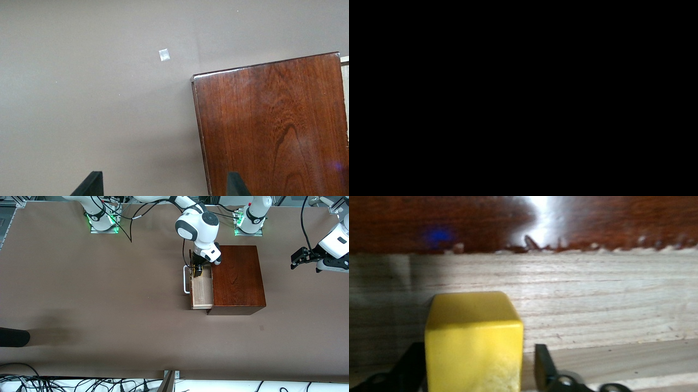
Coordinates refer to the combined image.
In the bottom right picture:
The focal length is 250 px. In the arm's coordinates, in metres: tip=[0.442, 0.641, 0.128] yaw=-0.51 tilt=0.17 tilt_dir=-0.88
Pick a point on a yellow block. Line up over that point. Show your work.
Yellow block: pixel (474, 356)
Where the gripper would land: (481, 354)
Gap right in the picture ≈ -0.006 m
Gap up in the picture ≈ 0.019 m
Picture right, in the arm's axes = (cos(yaw), sin(yaw)) = (cos(-0.51), sin(-0.51)) = (0.873, -0.488)
Picture up, in the arm's axes = (-sin(yaw), cos(yaw)) = (0.488, 0.873)
Move = gap right · picture right + gap up · picture up = -0.006 · (0.873, -0.488) + 0.019 · (0.488, 0.873) = (0.004, 0.020) m
New position = tip + move = (0.442, 0.641) + (0.004, 0.020) = (0.446, 0.661) m
Length of the move = √(0.004² + 0.020²) = 0.02040 m
Lined up already (within 0.02 m)? 0.02040 ≥ 0.02, so no
